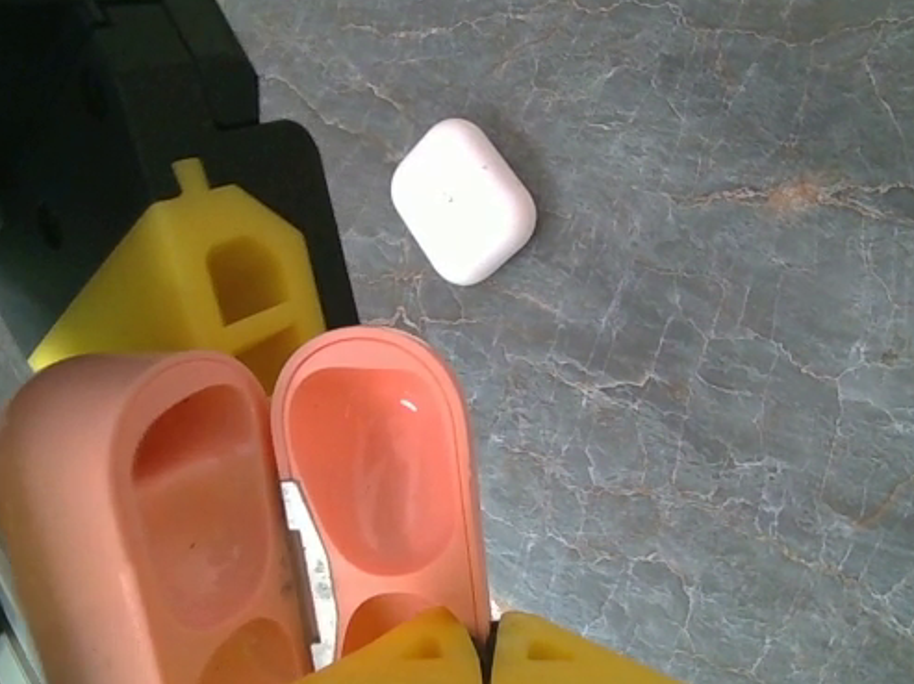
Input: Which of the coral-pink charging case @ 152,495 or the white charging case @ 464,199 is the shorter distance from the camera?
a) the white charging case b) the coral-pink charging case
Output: b
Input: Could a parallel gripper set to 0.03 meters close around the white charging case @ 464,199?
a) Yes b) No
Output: b
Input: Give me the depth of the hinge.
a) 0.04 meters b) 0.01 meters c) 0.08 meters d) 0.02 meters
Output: c
